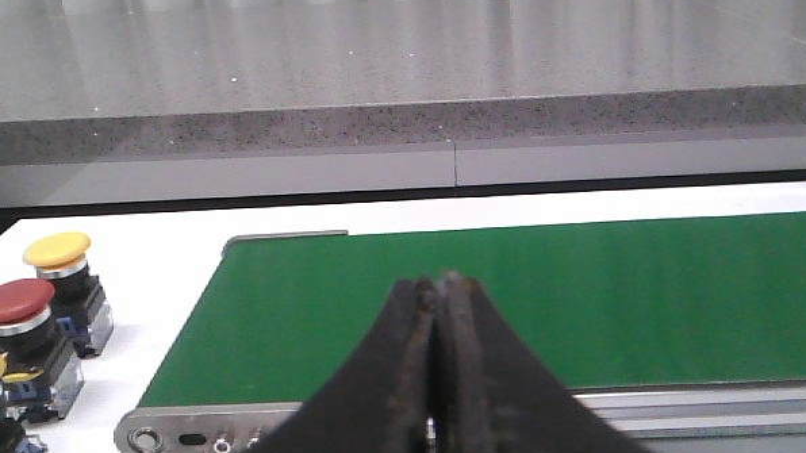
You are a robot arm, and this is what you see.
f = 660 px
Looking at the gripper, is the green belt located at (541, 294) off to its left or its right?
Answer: Right
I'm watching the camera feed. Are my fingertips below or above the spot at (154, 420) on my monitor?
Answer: Above
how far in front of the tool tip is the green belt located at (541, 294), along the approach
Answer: 20.9 centimetres
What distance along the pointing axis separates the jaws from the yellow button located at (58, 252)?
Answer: 27.3 centimetres
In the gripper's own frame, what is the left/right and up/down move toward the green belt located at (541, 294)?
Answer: 6.0 centimetres to the right and 11.2 centimetres down
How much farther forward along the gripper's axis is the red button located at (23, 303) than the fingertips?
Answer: 21.6 centimetres
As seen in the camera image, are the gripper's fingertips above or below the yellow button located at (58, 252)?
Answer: Below
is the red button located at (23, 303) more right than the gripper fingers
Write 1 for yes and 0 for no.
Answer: 0
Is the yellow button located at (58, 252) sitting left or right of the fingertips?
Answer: Left
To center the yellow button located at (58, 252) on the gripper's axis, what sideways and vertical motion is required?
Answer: 22.5 centimetres to the left and 11.7 centimetres down
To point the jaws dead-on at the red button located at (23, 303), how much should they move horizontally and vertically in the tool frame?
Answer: 21.4 centimetres to the left and 11.8 centimetres down
